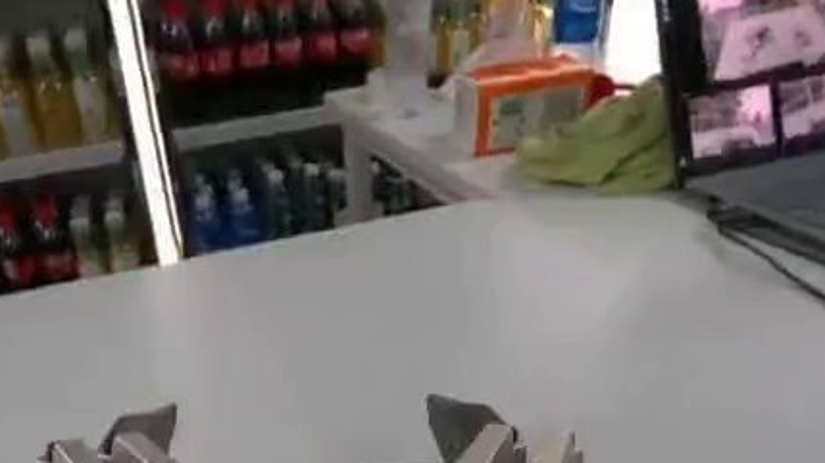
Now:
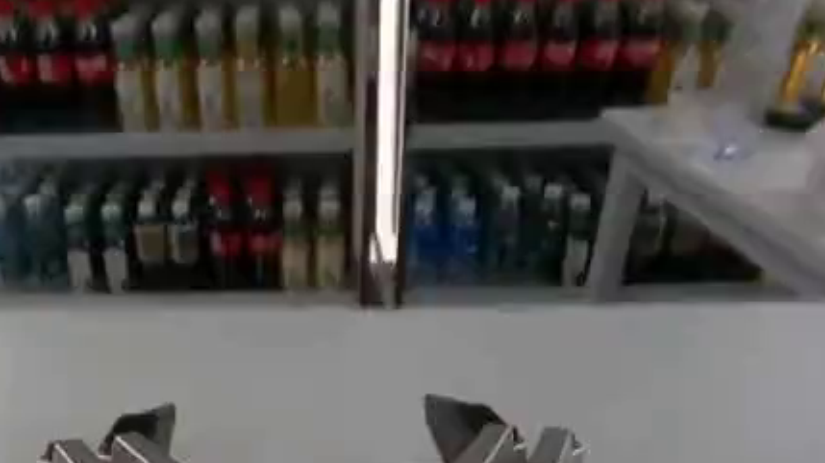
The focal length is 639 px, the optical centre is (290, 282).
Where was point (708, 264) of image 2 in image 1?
hidden
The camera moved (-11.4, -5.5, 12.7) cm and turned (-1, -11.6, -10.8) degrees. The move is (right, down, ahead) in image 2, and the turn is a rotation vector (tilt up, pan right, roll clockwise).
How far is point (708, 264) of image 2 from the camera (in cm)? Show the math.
In image 1: hidden, so can't triangulate
Depth by eye ≈ 109.0 cm
